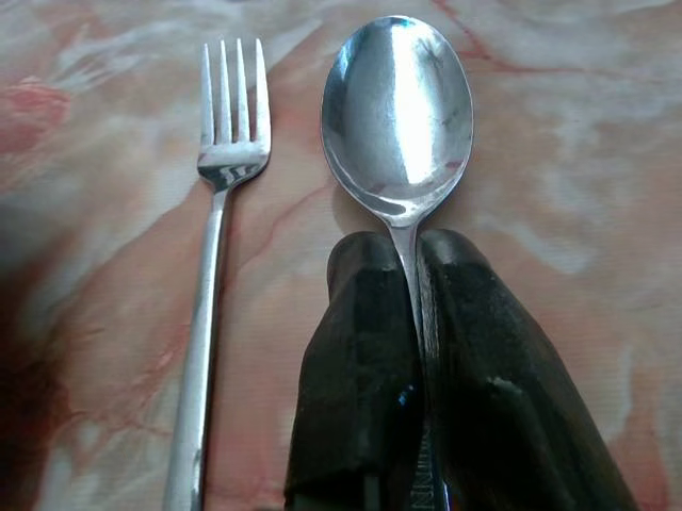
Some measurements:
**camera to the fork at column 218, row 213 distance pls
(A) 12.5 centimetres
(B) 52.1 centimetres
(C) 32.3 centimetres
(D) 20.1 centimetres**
A

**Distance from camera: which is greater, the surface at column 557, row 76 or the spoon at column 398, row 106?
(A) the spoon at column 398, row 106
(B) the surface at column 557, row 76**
B

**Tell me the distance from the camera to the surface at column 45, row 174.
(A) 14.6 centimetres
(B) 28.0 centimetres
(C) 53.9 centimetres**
A

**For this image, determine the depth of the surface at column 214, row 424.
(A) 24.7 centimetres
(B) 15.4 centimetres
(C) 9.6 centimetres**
C

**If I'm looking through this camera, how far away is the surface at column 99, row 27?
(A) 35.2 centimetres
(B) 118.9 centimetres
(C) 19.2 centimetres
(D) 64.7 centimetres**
C

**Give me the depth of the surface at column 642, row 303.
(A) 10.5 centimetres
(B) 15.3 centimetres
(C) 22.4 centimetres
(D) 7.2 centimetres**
A

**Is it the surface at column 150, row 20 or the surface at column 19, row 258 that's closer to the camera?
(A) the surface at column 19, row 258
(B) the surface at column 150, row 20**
A

